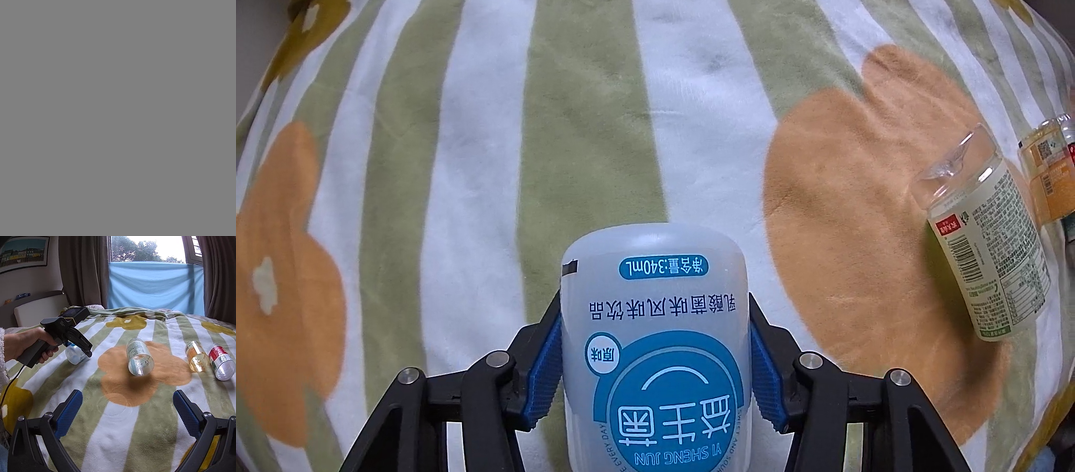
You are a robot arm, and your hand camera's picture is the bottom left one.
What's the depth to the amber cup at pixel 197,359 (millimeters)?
234 mm.

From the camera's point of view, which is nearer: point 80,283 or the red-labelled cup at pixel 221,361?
The red-labelled cup at pixel 221,361.

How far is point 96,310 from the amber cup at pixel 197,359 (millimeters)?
808 mm.

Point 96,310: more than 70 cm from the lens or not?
Yes.

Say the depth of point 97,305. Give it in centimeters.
90.4 cm.

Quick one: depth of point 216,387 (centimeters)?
17.4 cm.

